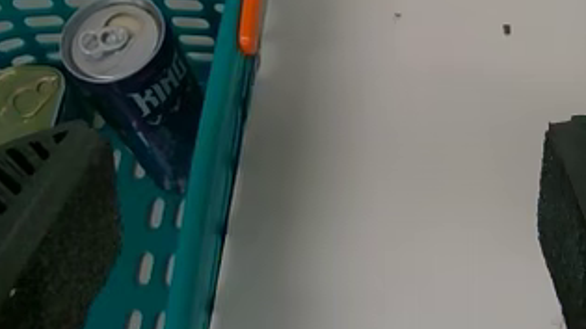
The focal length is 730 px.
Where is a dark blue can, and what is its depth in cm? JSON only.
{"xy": [119, 47], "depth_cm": 36.9}
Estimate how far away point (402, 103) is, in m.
0.36
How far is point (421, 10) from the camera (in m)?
0.39
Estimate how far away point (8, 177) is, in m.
0.10
